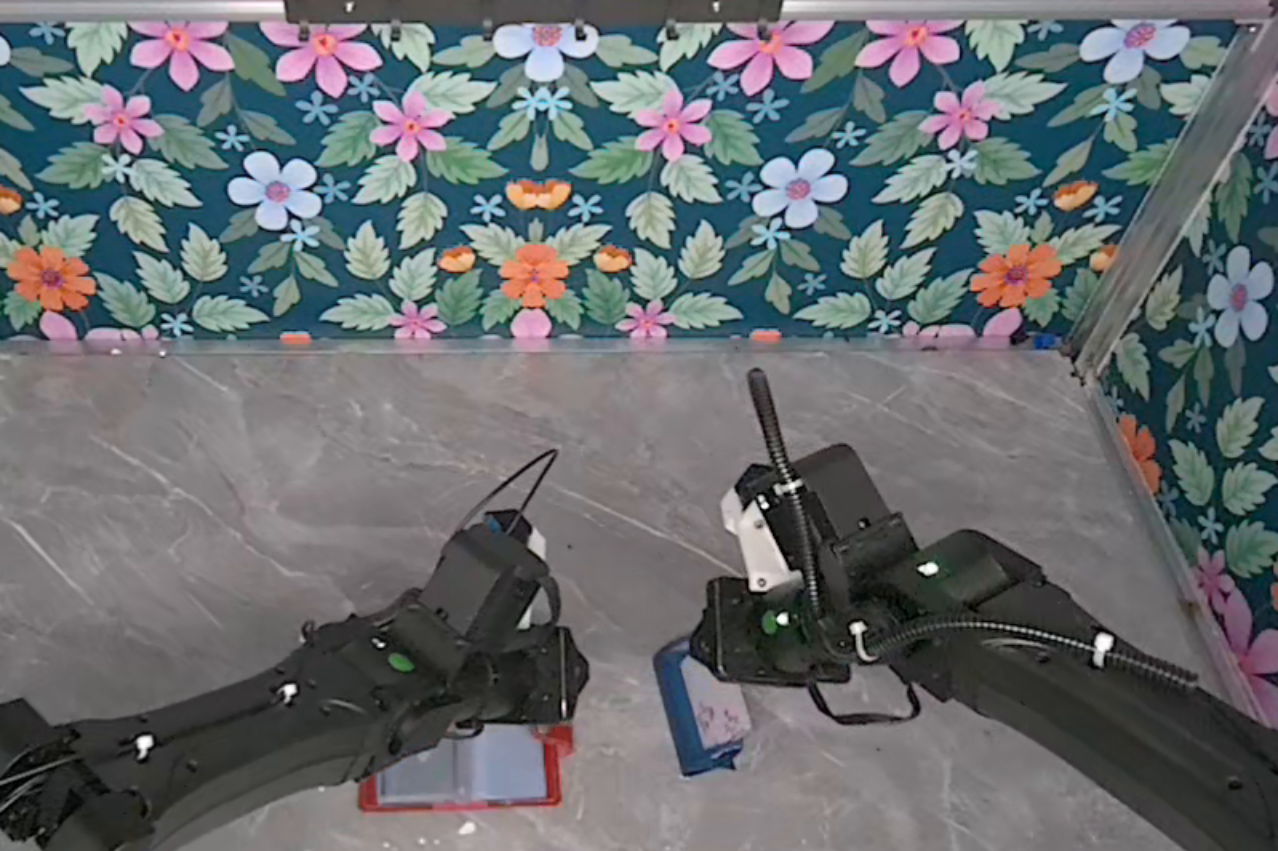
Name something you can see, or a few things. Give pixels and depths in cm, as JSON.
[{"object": "black hook rack", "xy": [301, 7], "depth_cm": 93.4}]
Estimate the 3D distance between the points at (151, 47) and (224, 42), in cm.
6.3
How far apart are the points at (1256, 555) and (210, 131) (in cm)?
100.3
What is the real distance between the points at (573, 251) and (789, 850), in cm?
59.5
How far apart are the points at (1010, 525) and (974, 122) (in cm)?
37.1
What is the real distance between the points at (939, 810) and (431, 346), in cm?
67.2
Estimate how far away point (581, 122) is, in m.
1.068
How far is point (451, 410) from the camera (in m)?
1.185
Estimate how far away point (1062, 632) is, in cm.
54.1
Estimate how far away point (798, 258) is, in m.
1.191
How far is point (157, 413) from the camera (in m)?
1.189
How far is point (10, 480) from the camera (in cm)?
113.5
